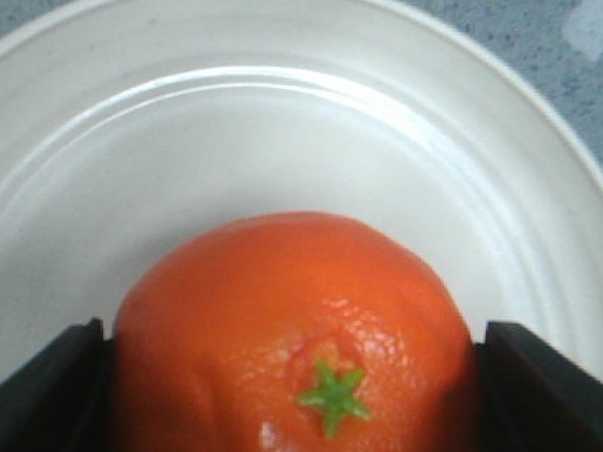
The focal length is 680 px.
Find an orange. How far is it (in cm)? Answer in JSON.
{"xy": [295, 389], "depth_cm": 9.4}
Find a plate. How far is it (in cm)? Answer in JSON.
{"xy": [164, 109], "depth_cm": 18.3}
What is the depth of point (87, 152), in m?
0.176
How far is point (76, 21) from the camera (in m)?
0.162
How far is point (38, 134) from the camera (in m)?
0.169
